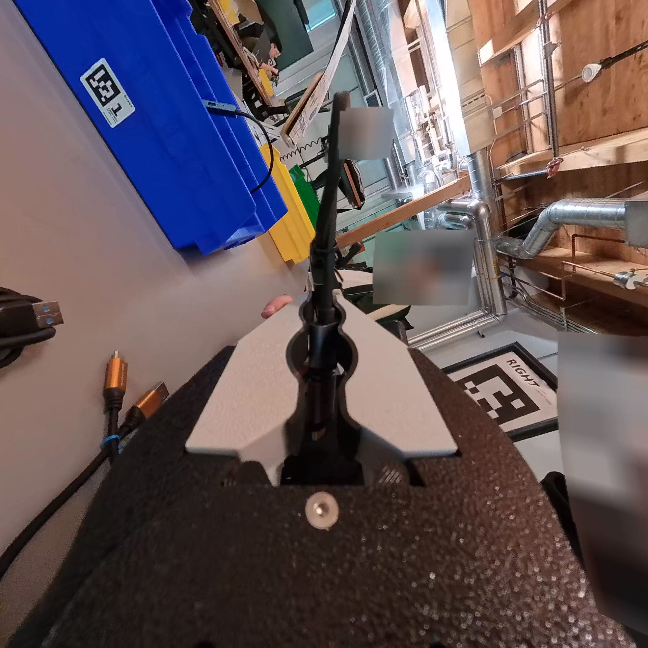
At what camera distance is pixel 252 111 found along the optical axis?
4.042 m

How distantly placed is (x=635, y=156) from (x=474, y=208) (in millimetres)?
1360

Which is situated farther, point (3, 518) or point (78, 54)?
point (78, 54)

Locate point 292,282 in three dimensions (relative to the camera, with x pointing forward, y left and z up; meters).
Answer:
(0.741, 0.086, 0.112)

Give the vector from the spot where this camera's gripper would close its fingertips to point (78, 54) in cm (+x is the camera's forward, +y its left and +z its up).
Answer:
(7.4, 20.5, 21.0)

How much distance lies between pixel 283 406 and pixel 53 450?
138 millimetres

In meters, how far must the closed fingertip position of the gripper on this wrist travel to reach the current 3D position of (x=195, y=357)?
0.163

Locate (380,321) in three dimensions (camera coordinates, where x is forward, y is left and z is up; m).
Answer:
(1.420, -0.295, 0.013)

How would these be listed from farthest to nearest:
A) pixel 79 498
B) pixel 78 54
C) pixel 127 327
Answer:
pixel 78 54 > pixel 127 327 > pixel 79 498

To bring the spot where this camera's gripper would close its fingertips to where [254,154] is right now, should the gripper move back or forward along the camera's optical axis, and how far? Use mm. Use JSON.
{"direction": "forward", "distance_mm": 269}

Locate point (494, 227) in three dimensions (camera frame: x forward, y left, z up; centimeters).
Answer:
(361.8, -227.0, 128.7)

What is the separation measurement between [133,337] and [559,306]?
14.650 feet

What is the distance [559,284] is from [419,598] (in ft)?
14.071

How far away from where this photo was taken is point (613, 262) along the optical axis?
2864 mm

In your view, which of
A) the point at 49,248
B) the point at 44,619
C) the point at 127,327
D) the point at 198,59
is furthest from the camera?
the point at 198,59

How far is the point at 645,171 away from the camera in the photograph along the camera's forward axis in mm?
2322

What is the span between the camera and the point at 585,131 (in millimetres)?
2675

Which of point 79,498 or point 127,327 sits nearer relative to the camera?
point 79,498

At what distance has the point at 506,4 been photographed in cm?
292.5

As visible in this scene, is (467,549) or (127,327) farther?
(127,327)

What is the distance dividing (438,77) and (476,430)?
533.5cm

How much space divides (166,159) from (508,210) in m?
4.772

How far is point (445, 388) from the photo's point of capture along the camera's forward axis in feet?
0.264

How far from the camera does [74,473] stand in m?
0.135

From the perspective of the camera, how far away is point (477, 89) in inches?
113.59

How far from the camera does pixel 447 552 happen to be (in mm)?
45

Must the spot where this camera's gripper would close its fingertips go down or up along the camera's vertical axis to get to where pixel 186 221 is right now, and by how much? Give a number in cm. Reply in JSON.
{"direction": "up", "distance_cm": 8.9}
